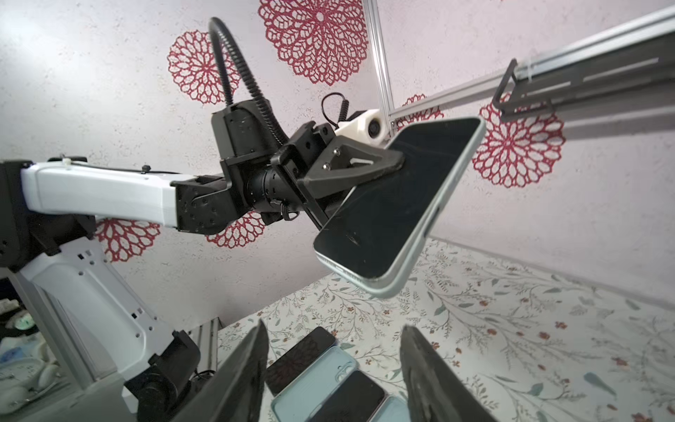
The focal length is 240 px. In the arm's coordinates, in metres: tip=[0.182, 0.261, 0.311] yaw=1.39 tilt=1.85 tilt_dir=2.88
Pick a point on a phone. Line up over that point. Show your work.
Phone: pixel (394, 204)
Spot straight below the gripper: below the image
Error right in the image: about 0.050 m
Error up in the image: about 0.071 m
Image right, in the arm's axes = (cos(yaw), sin(yaw)) = (cos(1.39), sin(1.39)) = (0.180, 0.984)
Image up, in the arm's axes = (-sin(yaw), cos(yaw)) = (-0.984, 0.180)
Move = error right * image right + error up * image up = 0.050 * (0.180, 0.984) + 0.071 * (-0.984, 0.180) = (-0.061, 0.062) m
Goal = tip + move = (0.182, 0.261) + (-0.061, 0.062) = (0.121, 0.323) m
Length of the move = sqrt((-0.061)^2 + 0.062^2) = 0.087 m
Already lined up (within 0.02 m)? 0.087 >= 0.02, so no
